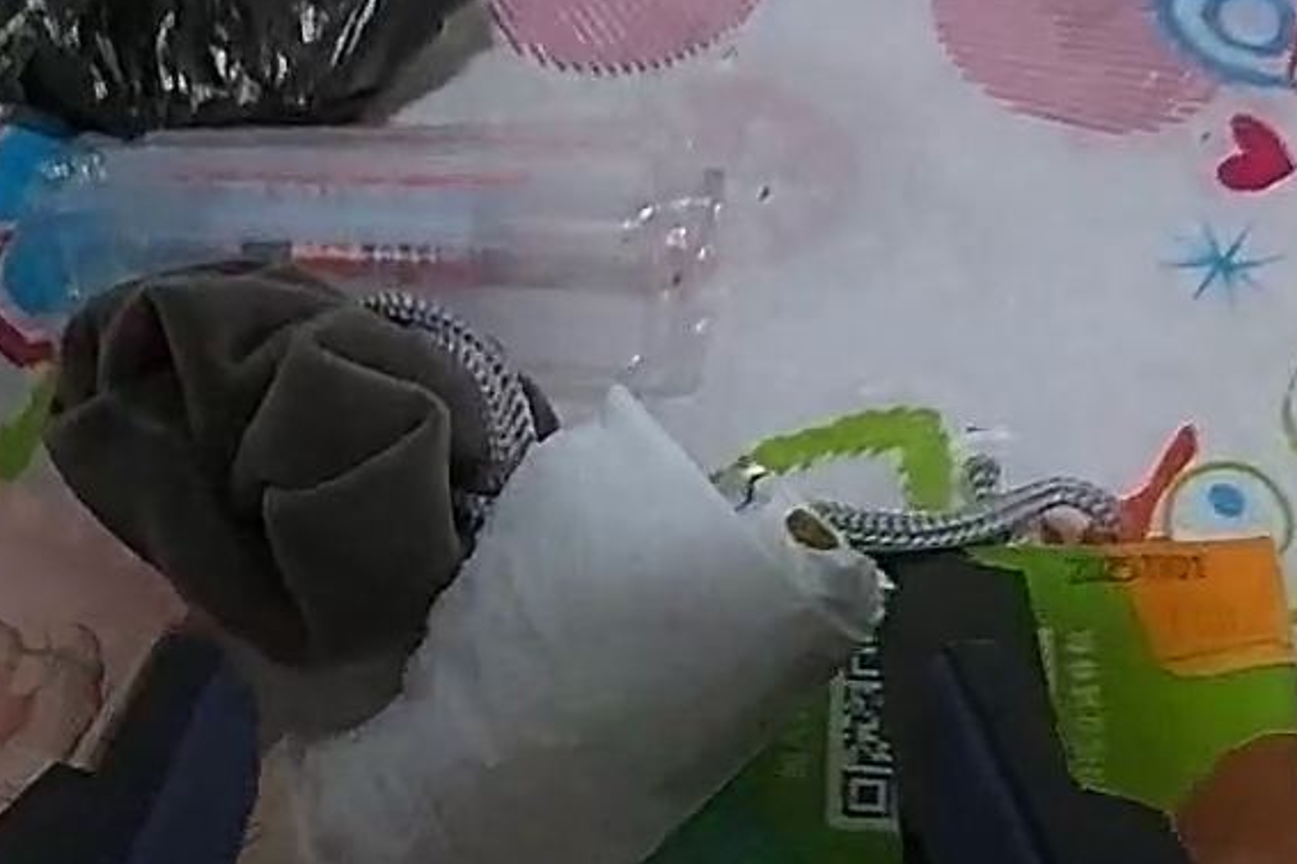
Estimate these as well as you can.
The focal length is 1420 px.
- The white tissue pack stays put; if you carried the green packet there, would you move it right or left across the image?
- left
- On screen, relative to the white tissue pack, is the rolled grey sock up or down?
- up
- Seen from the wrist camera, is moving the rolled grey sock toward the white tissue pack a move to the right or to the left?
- right
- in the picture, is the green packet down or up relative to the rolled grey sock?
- down
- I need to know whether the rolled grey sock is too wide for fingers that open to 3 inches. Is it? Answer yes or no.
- no
